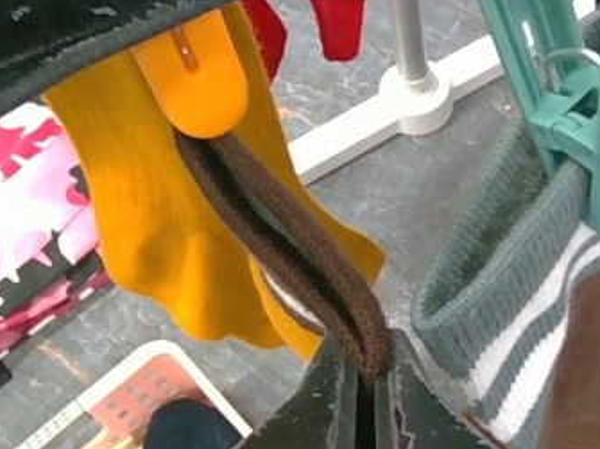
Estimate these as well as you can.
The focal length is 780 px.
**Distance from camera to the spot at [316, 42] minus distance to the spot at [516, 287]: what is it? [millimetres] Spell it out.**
Five hundred sixty-six millimetres.

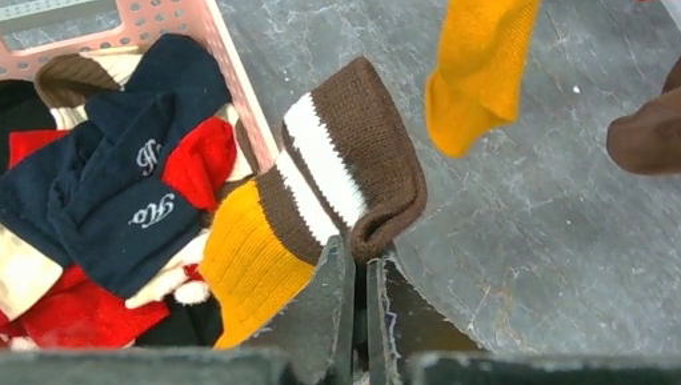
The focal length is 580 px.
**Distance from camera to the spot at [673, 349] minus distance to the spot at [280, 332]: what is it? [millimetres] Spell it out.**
Three hundred fifty-two millimetres.

